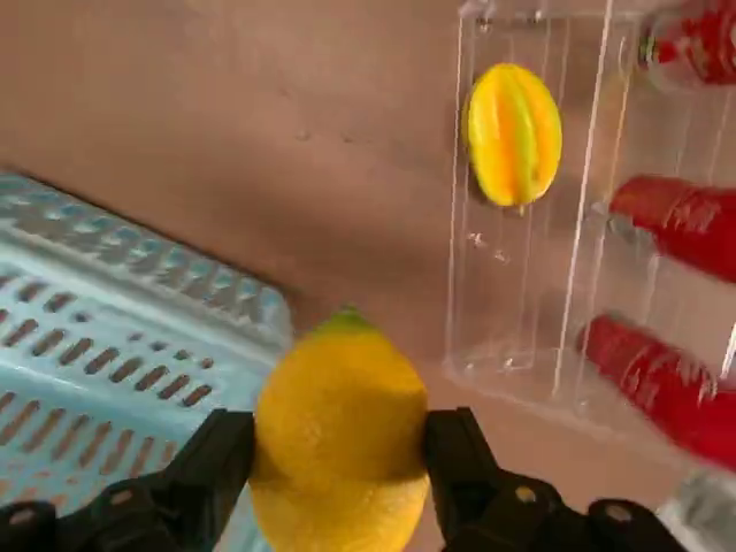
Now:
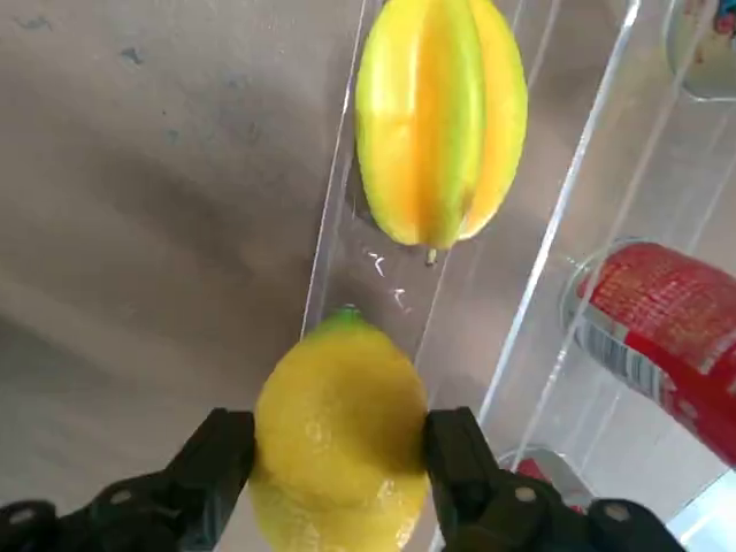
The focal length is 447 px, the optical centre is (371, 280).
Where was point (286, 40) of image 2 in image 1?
[420, 114]
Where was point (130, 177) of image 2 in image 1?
[351, 203]
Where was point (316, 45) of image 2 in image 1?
[436, 112]
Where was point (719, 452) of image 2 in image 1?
[680, 263]
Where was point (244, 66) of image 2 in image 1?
[401, 132]
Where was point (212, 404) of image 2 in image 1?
[403, 328]
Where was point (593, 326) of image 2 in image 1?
[617, 225]
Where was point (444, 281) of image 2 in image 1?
[530, 228]
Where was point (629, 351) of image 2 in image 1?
[635, 231]
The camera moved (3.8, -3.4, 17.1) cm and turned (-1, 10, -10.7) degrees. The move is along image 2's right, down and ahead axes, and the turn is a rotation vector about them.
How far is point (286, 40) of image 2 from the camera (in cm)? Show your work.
Same point in image 1: (420, 114)
Lens distortion: small
Without the rotation = (420, 114) rotated by (1, -10, 10.7) degrees = (373, 111)
Disparity in x = 373 - 286 = 87 px
Pixels from centre = 373 - 371 = 2 px
Depth = (focal length * move right - pixels from centre * move ahead) / disparity = (447 * 3.8 - 2 * 17.1) / 87 = (1698.6 - 34.2) / 87 = 1664.4 / 87 = 19.1 cm
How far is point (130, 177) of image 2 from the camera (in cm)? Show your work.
Same point in image 1: (351, 203)
Lens distortion: small
Without the rotation = (351, 203) rotated by (1, -10, 10.7) degrees = (288, 183)
Disparity in x = 288 - 130 = 158 px
Pixels from centre = 288 - 371 = -83 px
Depth = (focal length * move right - pixels from centre * move ahead) / disparity = (447 * 3.8 - (-83) * 17.1) / 158 = (1698.6 - (-1419.3)) / 158 = 3117.9 / 158 = 19.7 cm
